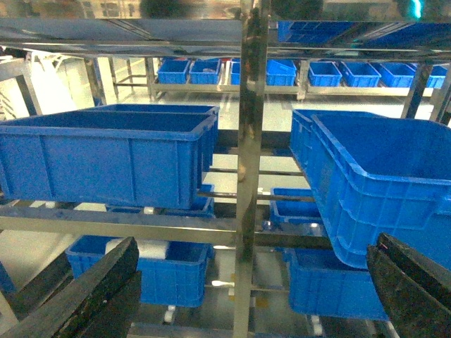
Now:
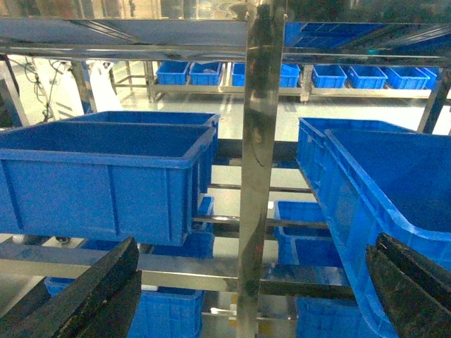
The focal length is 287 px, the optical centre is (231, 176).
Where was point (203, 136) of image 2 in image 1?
[206, 120]
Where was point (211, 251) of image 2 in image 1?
hidden
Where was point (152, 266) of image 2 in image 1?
[164, 223]
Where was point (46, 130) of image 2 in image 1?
[68, 116]
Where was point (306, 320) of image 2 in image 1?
[296, 283]
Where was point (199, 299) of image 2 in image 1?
[202, 266]
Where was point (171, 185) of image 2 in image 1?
[181, 156]
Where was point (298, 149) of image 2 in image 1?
[291, 138]
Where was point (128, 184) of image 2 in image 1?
[145, 155]
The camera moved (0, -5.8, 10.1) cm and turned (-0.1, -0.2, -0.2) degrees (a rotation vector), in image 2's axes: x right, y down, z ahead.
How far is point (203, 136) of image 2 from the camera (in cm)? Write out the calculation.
In image 1: (206, 120)
Lens distortion: small
With the camera's turn undone = (206, 120) rotated by (0.1, 0.2, 0.2) degrees = (207, 119)
Disparity in y = 119 - 136 = -17 px
Pixels from centre = 119 - 176 = -57 px
Depth = (focal length * move down - pixels from centre * move ahead) / disparity = (287 * (-5.8) - (-57) * 10.1) / (-17) = (-1664.6 - (-575.7)) / (-17) = -1088.9 / (-17) = 64.1 cm
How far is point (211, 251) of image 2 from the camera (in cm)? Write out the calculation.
In image 1: hidden, so can't triangulate
Depth by eye ≈ 102.2 cm
